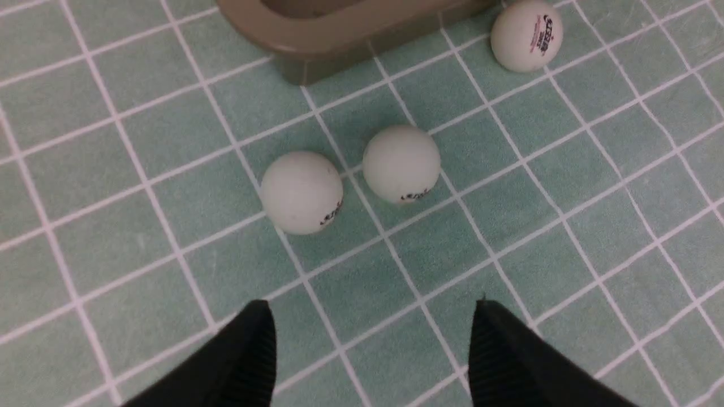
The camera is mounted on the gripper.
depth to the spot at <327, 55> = 20 centimetres
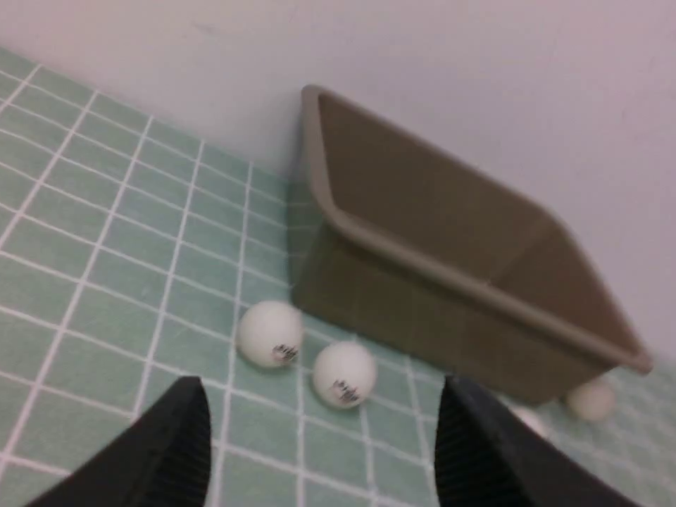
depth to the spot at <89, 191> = 43 centimetres
